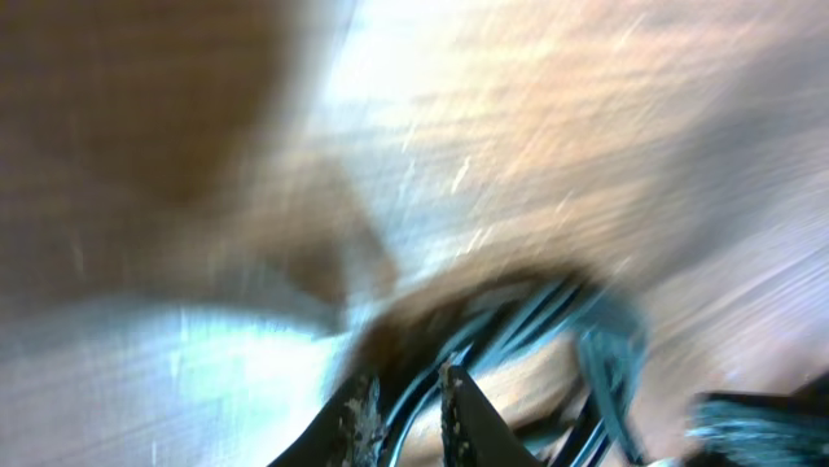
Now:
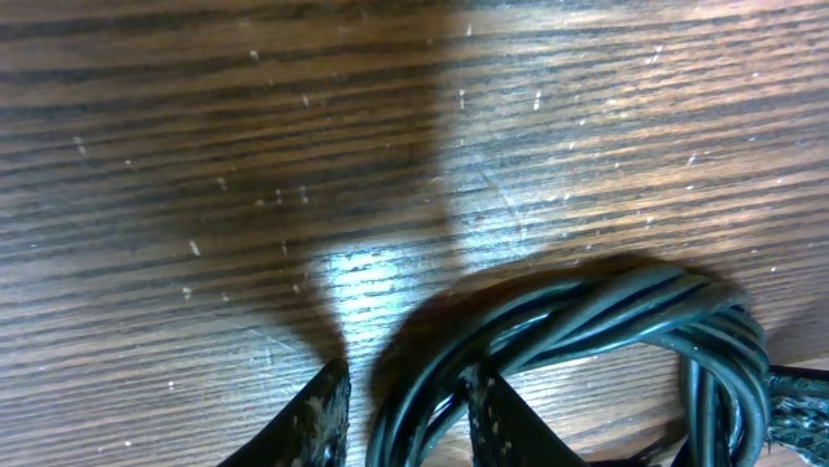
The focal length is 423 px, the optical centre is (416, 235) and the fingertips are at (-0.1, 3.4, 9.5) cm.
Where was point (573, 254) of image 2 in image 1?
[480, 269]
